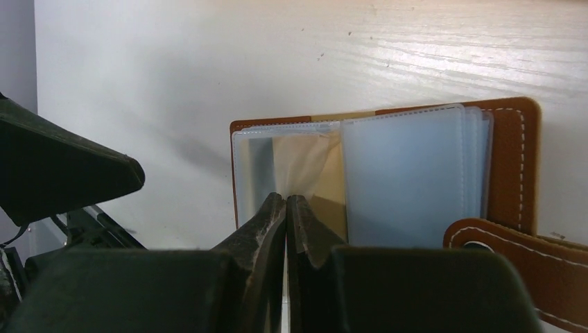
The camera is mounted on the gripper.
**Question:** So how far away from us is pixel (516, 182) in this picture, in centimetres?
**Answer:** 10.6cm or so.

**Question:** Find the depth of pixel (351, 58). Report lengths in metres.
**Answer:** Looks like 0.150m.

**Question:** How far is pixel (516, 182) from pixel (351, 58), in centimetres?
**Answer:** roughly 9.0cm

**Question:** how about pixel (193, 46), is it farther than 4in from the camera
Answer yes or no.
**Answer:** yes

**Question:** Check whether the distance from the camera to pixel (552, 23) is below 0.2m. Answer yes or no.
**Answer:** yes

